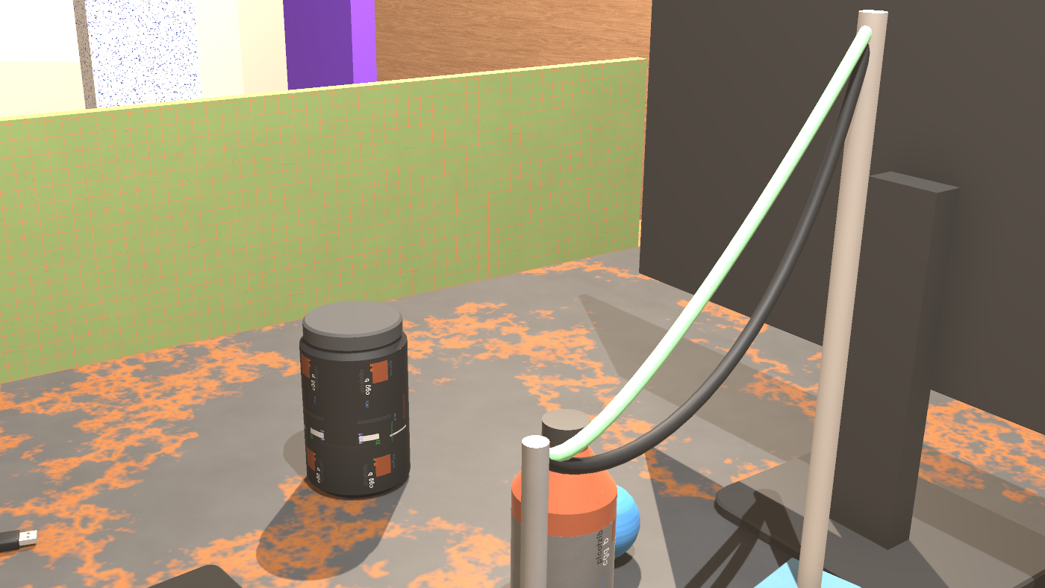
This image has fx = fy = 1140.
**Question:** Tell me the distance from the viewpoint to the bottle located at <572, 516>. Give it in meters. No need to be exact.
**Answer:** 0.69 metres.

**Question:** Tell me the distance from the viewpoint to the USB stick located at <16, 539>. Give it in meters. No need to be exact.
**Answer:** 0.84 metres.

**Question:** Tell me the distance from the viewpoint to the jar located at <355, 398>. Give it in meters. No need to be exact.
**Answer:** 0.88 metres.

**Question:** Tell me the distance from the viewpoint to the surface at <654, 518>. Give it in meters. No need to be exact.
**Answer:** 0.89 metres.

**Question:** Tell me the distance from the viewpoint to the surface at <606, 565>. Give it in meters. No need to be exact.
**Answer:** 0.71 metres.

